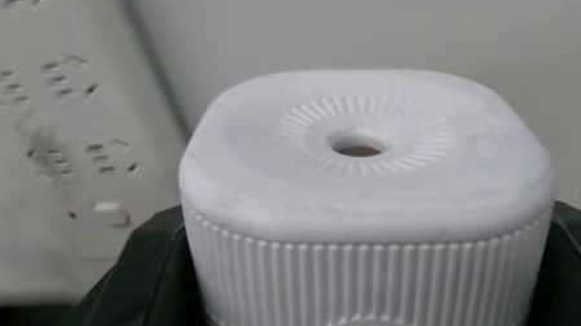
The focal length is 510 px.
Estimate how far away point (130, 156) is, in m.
0.246
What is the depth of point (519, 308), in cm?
7.2
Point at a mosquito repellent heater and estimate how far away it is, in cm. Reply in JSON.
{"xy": [363, 234], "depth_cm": 6.2}
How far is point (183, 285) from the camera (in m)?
0.074
